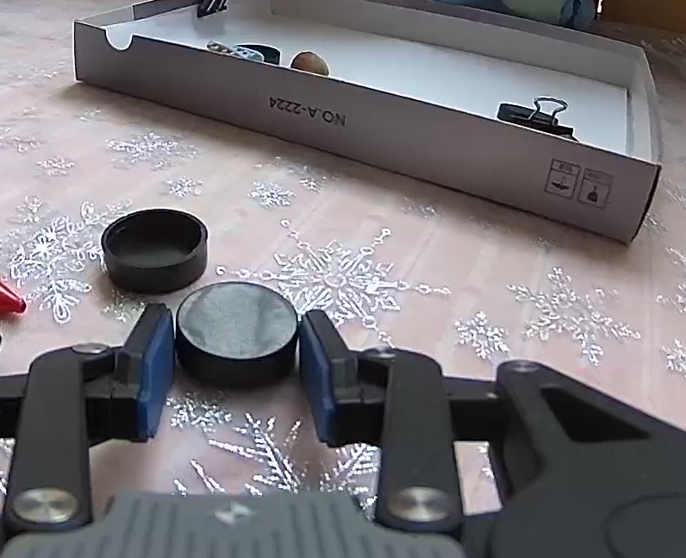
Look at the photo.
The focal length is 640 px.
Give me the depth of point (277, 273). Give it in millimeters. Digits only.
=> 207
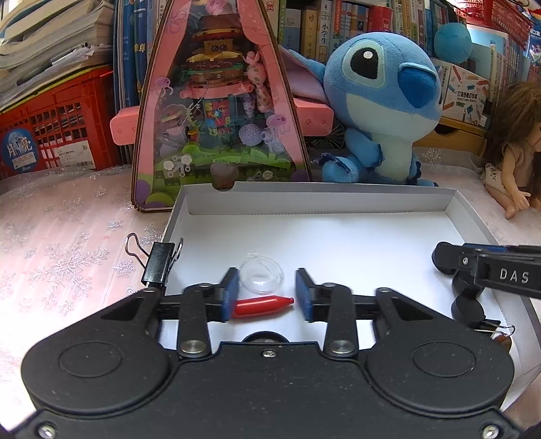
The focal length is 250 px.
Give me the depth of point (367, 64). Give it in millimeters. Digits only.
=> 188
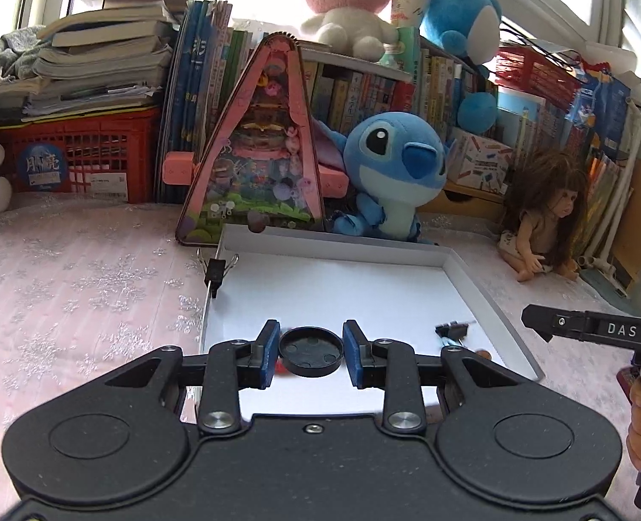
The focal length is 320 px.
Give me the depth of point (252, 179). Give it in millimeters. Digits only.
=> 340
